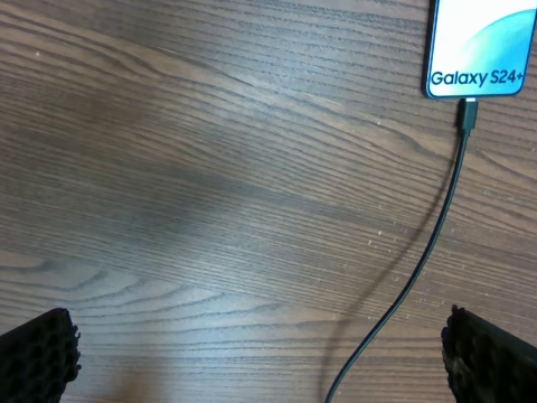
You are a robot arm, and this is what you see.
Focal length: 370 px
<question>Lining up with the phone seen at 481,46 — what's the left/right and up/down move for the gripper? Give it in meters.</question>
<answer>0.160 right, then 0.060 up</answer>
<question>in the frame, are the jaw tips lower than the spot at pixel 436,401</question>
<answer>no</answer>
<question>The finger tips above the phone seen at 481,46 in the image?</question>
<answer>no</answer>
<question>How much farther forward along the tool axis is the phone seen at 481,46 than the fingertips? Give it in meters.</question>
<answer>0.200</answer>
